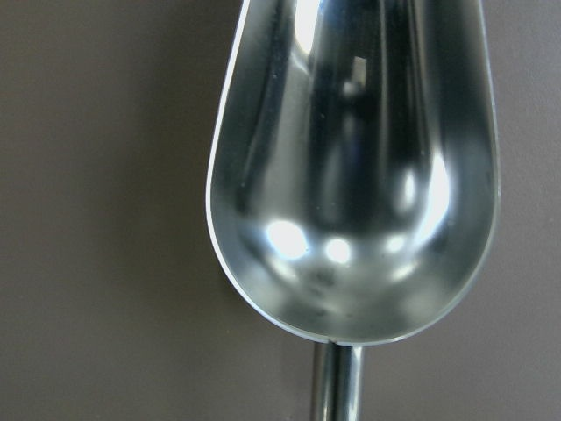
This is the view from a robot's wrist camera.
Work out how far the spot at (384, 313) is from the camera's viewpoint. Tell me briefly.
Answer: Somewhere near 14.7 cm.
Which is at less depth: the spot at (226, 15) or the spot at (539, 335)? Answer in a sentence.
Answer: The spot at (226, 15) is in front.
Which of the spot at (172, 63) and the spot at (531, 360) is at the greater distance from the camera? Answer in a sentence.
Answer: That would be the spot at (531, 360).
